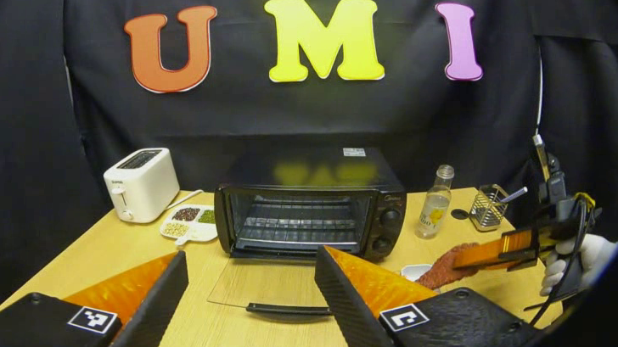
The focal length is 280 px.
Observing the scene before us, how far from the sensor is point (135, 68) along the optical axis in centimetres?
63.5

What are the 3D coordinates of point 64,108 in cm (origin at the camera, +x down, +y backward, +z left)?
(-21.3, -57.3, 76.0)

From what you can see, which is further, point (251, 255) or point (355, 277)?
point (251, 255)

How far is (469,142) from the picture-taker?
0.783 meters

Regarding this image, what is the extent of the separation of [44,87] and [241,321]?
2.882ft

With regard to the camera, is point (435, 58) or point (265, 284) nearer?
point (265, 284)

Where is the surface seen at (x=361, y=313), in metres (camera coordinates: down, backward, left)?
(0.061, -0.090, -0.023)

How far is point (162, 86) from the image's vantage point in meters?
0.672

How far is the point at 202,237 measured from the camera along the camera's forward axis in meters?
0.540

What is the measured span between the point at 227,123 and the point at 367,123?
40.0 centimetres

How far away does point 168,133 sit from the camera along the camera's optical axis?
0.727 m

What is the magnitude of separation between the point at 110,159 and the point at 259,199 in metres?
0.583

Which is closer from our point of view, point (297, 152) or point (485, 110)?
point (297, 152)

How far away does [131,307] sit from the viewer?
7.6 cm

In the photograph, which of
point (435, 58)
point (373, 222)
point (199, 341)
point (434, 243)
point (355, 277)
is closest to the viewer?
point (355, 277)

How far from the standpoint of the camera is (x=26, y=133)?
44.9cm

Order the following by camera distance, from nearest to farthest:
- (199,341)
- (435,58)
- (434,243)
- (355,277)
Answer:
(355,277), (199,341), (434,243), (435,58)

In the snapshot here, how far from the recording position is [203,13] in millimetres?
595

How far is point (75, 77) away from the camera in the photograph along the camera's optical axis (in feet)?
1.911

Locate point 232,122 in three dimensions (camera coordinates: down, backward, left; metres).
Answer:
(-0.163, -0.730, 0.215)

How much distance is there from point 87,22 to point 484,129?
1371mm

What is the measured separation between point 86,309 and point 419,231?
593mm

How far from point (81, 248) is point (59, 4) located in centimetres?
87.7
